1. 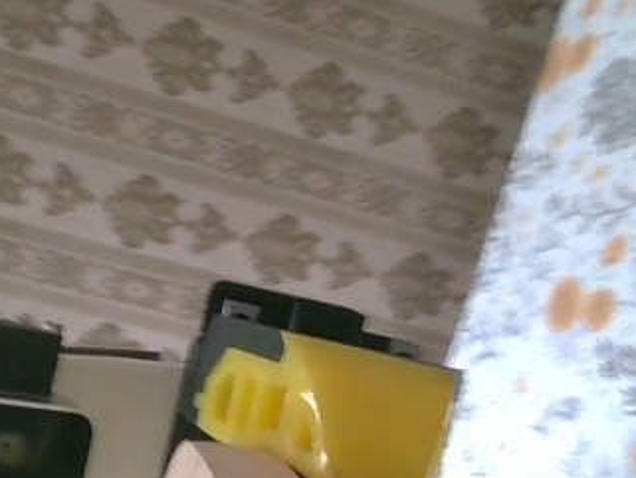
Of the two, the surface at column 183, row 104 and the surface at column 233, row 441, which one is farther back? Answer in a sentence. Comparing how far the surface at column 183, row 104 and the surface at column 233, row 441 are from the camera, the farther is the surface at column 183, row 104.
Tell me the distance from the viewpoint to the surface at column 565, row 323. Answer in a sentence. From the look of it, the surface at column 565, row 323 is 0.536 m from the camera.
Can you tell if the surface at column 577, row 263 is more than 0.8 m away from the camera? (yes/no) no
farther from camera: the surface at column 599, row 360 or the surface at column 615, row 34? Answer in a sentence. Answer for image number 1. Between the surface at column 599, row 360 and the surface at column 615, row 34, the one lying at greater depth is the surface at column 615, row 34.
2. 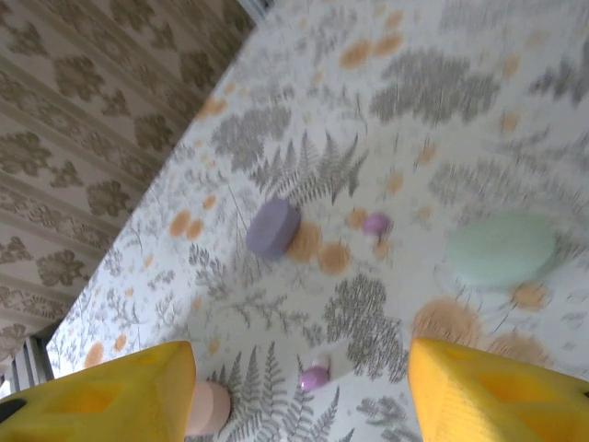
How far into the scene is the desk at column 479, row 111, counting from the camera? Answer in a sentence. The desk at column 479, row 111 appears at a camera distance of 0.289 m.
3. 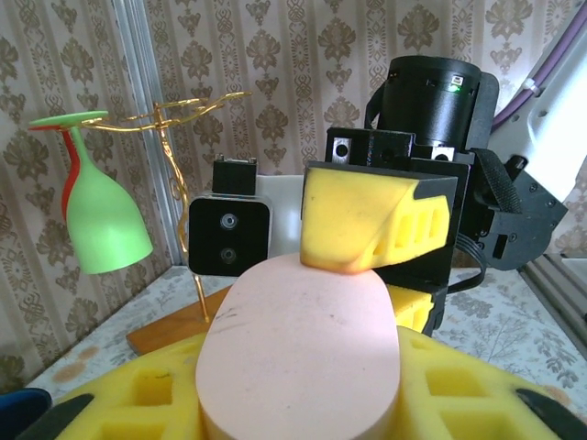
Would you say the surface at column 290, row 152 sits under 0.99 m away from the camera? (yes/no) yes
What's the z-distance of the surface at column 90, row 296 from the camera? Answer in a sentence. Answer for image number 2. From where the picture was taken, the surface at column 90, row 296 is about 0.538 m away.
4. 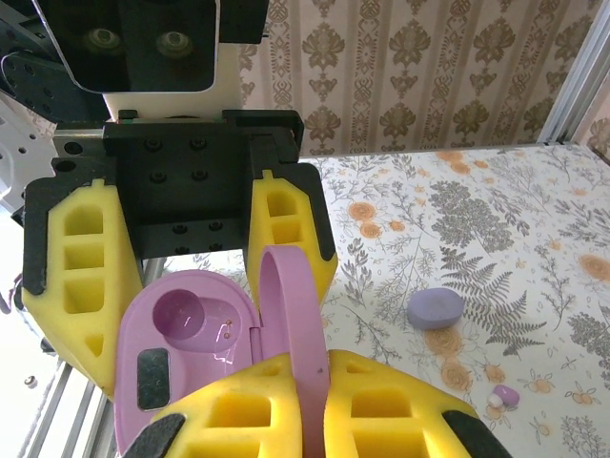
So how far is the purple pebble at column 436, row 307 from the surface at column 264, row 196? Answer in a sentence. Going straight from the purple pebble at column 436, row 307 to the surface at column 264, row 196 covers 0.319 m.
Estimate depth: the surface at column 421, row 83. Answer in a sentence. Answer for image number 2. In camera coordinates, the surface at column 421, row 83 has a depth of 0.339 m.
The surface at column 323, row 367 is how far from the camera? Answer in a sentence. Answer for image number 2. The camera is separated from the surface at column 323, row 367 by 0.263 m.
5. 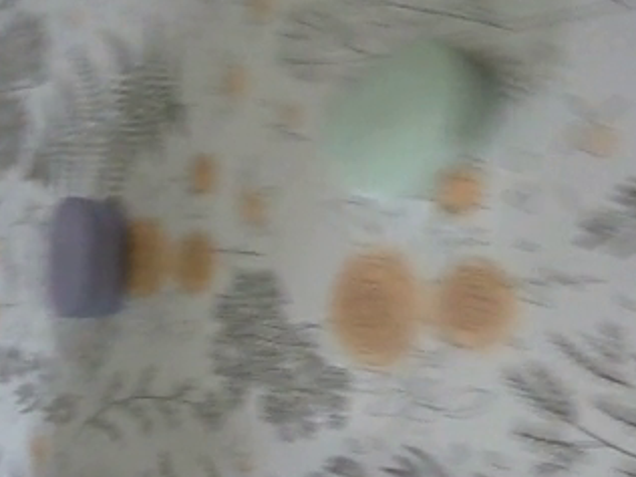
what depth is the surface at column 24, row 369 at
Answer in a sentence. In camera coordinates, the surface at column 24, row 369 has a depth of 0.460 m.
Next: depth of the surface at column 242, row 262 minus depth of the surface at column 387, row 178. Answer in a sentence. The distance from the camera to the surface at column 242, row 262 exceeds that to the surface at column 387, row 178 by 0.083 m.
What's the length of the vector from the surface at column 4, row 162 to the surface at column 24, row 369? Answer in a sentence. The distance separating the surface at column 4, row 162 and the surface at column 24, row 369 is roughly 0.132 m.
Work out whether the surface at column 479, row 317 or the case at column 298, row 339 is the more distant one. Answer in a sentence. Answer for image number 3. Seen from the camera, of the surface at column 479, row 317 and the case at column 298, row 339 the further one is the surface at column 479, row 317.
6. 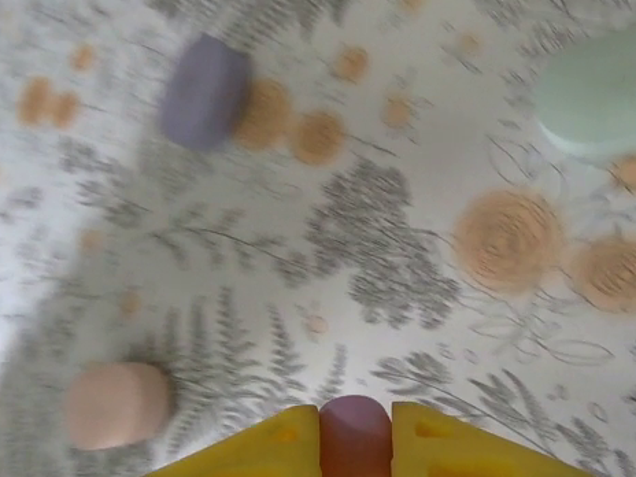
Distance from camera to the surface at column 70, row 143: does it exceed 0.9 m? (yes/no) no
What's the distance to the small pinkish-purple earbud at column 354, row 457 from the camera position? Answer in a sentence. The depth at the small pinkish-purple earbud at column 354, row 457 is 0.088 m.
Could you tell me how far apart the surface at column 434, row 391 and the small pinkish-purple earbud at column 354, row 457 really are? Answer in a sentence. The real-world distance between the surface at column 434, row 391 and the small pinkish-purple earbud at column 354, row 457 is approximately 0.134 m.
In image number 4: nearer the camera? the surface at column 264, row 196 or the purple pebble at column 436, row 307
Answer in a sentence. Between the purple pebble at column 436, row 307 and the surface at column 264, row 196, the nearer to the camera turns out to be the surface at column 264, row 196.
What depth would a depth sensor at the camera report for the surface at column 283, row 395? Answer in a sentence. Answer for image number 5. The surface at column 283, row 395 sits 0.309 m from the camera.
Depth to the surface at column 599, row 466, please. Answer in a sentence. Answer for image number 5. The surface at column 599, row 466 lies at roughly 0.217 m from the camera.
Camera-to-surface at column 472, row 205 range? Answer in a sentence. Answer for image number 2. The estimated depth of the surface at column 472, row 205 from the camera is 0.257 m.
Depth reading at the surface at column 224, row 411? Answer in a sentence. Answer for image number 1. The picture puts the surface at column 224, row 411 at a depth of 0.159 m.
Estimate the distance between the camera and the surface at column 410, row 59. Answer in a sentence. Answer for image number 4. From the look of it, the surface at column 410, row 59 is 0.624 m from the camera.
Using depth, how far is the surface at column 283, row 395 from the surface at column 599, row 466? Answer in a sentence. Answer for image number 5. The real-world distance between the surface at column 283, row 395 and the surface at column 599, row 466 is approximately 0.131 m.
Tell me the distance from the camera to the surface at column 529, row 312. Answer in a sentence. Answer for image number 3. The surface at column 529, row 312 has a depth from the camera of 0.517 m.
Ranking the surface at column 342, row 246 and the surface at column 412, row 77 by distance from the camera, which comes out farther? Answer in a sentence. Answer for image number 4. Measured from the camera, the farther of the surface at column 342, row 246 and the surface at column 412, row 77 is the surface at column 412, row 77.
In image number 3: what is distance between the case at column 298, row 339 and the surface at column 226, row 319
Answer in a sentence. As the crow flies, the case at column 298, row 339 to the surface at column 226, row 319 is 0.016 m.
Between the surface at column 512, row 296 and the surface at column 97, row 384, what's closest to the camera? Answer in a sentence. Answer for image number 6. In the comparison between the surface at column 512, row 296 and the surface at column 97, row 384, the closer to the camera is the surface at column 512, row 296.
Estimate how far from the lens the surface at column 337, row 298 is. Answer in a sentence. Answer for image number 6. Measured from the camera, the surface at column 337, row 298 is 0.243 m away.
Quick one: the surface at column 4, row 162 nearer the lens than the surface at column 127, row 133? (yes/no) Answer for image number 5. no
